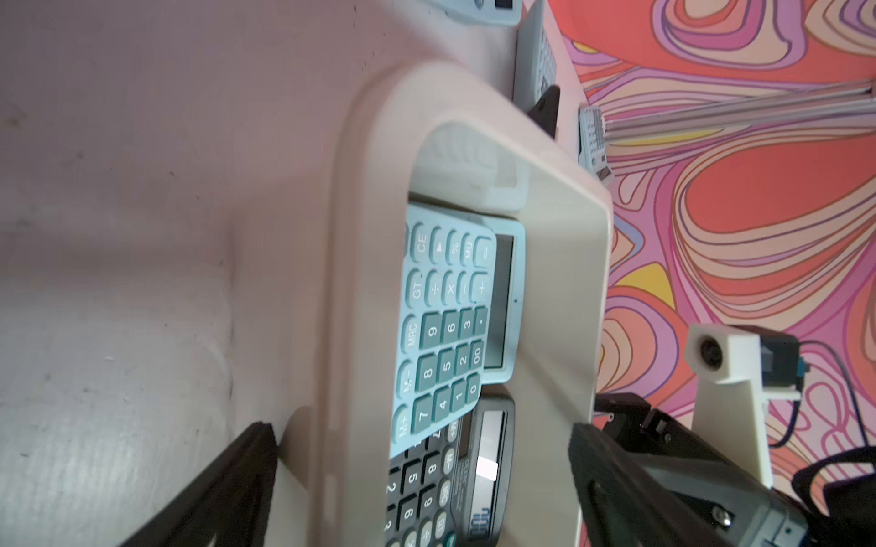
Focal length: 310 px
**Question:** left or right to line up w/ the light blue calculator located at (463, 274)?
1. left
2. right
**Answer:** 2. right

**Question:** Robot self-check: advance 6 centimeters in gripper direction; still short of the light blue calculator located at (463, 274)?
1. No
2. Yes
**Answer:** 2. Yes

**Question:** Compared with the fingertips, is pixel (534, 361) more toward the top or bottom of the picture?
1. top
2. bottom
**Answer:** 1. top

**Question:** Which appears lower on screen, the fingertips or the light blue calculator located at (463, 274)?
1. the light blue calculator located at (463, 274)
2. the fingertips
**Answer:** 2. the fingertips

